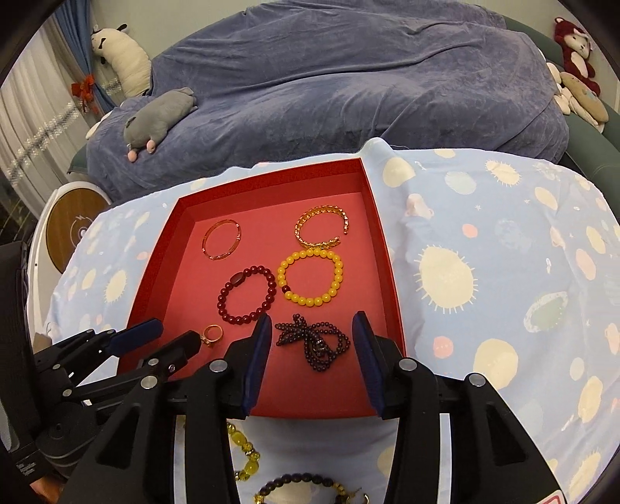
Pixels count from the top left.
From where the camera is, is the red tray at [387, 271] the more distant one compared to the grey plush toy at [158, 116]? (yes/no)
No.
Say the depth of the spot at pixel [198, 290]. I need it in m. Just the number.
0.248
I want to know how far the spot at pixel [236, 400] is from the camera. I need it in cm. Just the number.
6.6
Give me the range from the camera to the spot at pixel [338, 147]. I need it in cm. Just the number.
72.2
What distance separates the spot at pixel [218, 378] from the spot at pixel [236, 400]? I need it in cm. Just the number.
1.0
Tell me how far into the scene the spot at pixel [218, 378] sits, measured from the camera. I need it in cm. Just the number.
7.0
